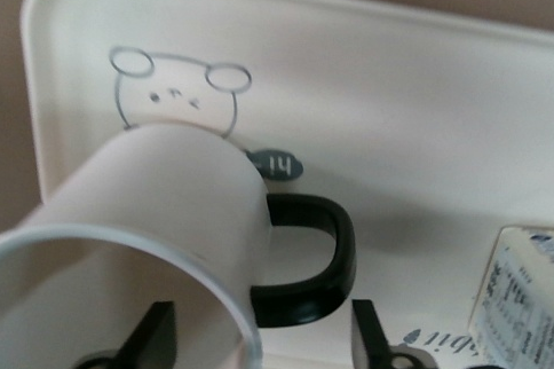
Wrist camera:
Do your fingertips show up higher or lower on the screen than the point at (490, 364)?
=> In the shot, the fingertips appear higher than the point at (490, 364).
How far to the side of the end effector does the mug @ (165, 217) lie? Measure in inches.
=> Roughly 1.1in left.
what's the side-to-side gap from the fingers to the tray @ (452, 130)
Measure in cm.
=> Probably 8.1cm right.
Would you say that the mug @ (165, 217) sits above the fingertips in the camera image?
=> Yes.
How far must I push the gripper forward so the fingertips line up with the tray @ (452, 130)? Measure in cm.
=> 3.6cm ahead.
